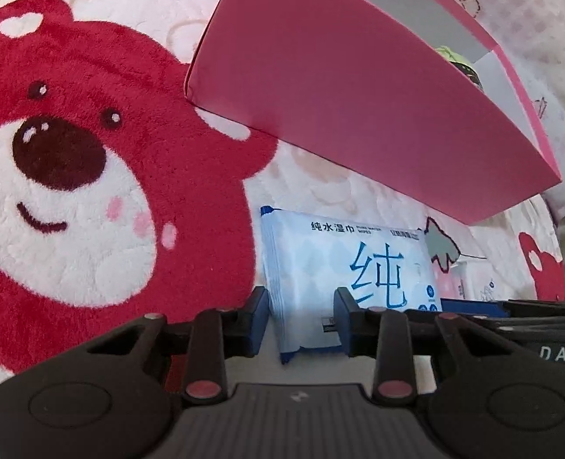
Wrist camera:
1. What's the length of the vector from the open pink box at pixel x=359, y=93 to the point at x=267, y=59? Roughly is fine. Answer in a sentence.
A straight line from the open pink box at pixel x=359, y=93 to the point at x=267, y=59 would be 53 mm long.
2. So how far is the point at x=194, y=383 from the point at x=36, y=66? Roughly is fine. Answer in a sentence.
Between the point at x=194, y=383 and the point at x=36, y=66, the distance is 192 mm.
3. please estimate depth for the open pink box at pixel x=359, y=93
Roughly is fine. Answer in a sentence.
The depth of the open pink box at pixel x=359, y=93 is 163 mm.
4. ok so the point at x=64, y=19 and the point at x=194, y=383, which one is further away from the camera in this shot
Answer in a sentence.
Between the point at x=194, y=383 and the point at x=64, y=19, the one that lies farther from the camera is the point at x=64, y=19.
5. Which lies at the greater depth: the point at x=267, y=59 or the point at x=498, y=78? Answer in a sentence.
Out of the point at x=267, y=59 and the point at x=498, y=78, the one further from the camera is the point at x=498, y=78.
